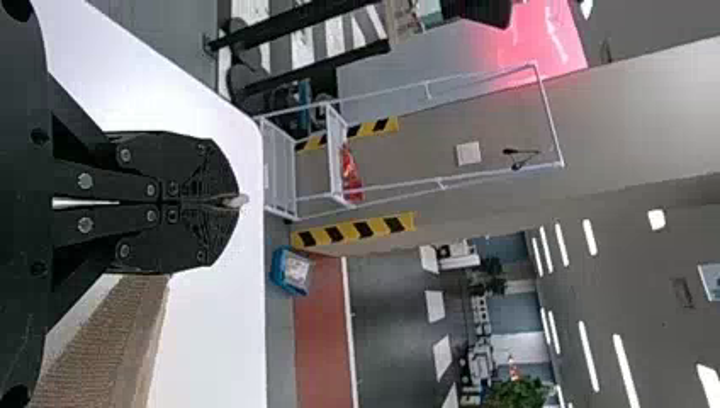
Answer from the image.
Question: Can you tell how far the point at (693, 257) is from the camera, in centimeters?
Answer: 286.5 cm

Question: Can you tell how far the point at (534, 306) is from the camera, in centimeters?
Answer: 1319.3 cm

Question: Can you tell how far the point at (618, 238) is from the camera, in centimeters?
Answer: 444.0 cm

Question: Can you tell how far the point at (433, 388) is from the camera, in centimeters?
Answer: 580.7 cm

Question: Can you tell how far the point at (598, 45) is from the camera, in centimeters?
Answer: 396.9 cm

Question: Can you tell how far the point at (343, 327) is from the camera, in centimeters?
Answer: 290.8 cm

